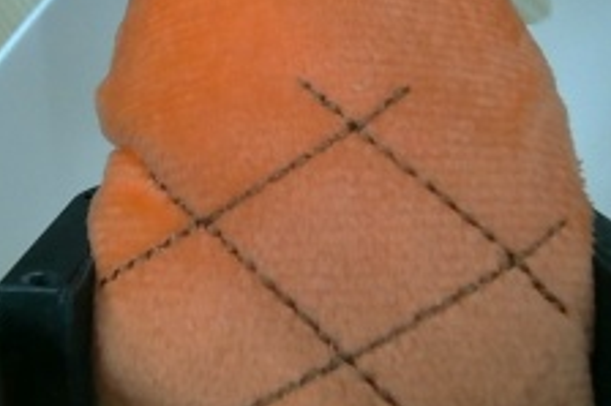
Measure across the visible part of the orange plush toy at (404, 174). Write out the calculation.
True size ≈ 5.9 cm
Opposite edges: (107, 174), (579, 174)
Size in pixels = 579 - 107 = 472 px
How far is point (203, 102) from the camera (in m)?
0.07
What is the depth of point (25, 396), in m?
0.07
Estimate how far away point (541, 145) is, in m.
0.07
